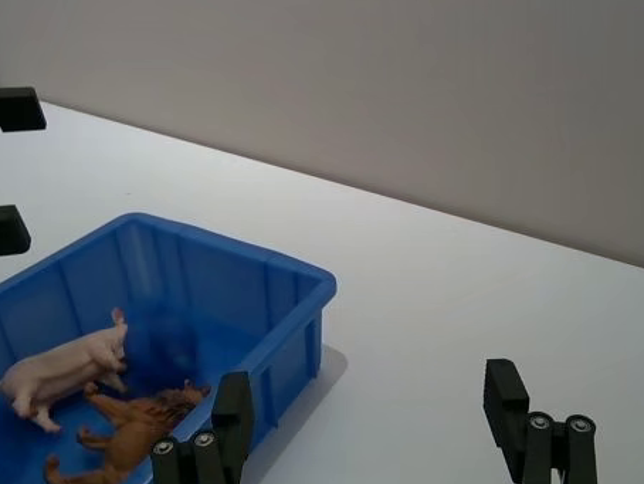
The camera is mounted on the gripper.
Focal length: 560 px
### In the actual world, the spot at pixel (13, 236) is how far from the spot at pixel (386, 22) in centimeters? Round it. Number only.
40

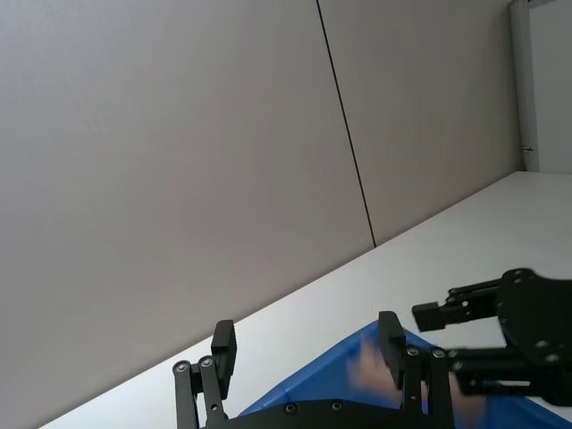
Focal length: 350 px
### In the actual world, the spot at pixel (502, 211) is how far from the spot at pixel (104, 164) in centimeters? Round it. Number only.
69

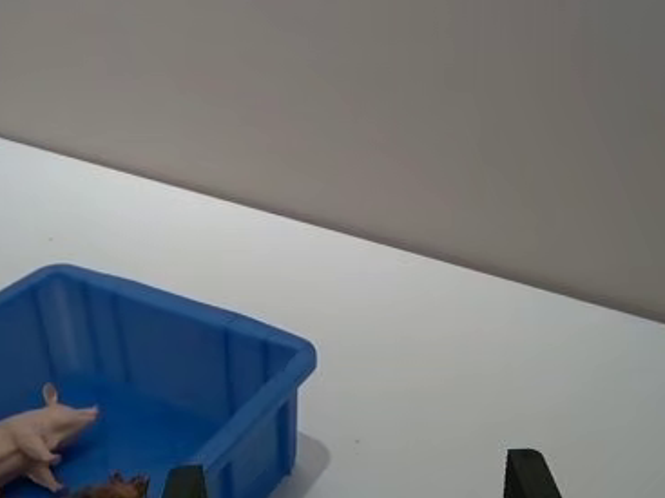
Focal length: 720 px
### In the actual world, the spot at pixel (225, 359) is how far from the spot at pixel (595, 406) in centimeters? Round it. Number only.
22

